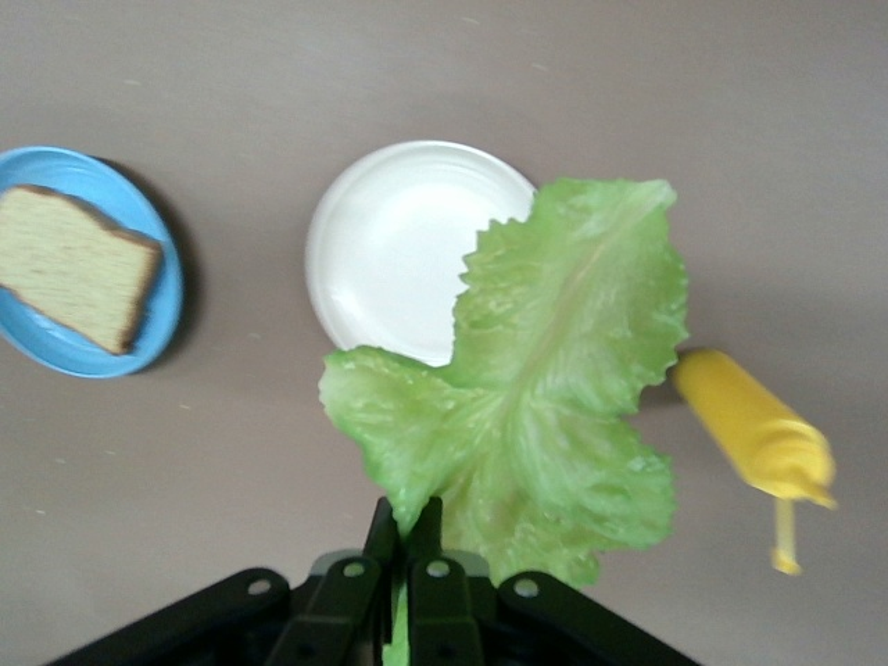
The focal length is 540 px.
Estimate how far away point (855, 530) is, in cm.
46.7
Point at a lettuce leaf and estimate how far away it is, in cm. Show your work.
Pixel: (550, 396)
Opposite edges: (389, 504), (686, 308)
Apparent span = sqrt((686 - 389)**2 + (504 - 308)**2) = 356 px
True span ~ 9.7 cm
Depth = focal length * true span / apparent span = 540 * 9.7 / 356 = 14.7 cm
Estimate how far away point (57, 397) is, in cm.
52.7
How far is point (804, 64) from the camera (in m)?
0.36
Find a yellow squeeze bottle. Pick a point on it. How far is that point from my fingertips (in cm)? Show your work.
Where the fingertips would meet: pixel (412, 530), depth ~ 16.4 cm
Yellow squeeze bottle: pixel (756, 434), depth ~ 30.1 cm
Ahead = object depth - fingertip depth = 30.1 - 16.4 = 13.7 cm
Right of the fingertips ~ 18.5 cm
Down from the fingertips ~ -0.4 cm
Total distance = sqrt(ahead**2 + right**2 + down**2) = sqrt(13.7**2 + 18.5**2 + (-0.4)**2) = 23.0 cm
